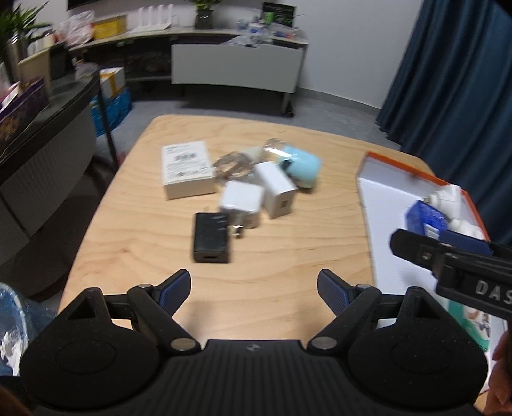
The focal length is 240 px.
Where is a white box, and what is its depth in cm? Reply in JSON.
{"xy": [187, 168], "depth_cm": 26.5}
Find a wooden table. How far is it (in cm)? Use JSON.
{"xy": [282, 262], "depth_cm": 23.5}
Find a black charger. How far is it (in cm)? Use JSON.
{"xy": [211, 236], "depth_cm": 21.7}
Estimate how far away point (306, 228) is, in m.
0.267
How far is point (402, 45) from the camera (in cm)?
106.8
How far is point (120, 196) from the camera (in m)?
0.259
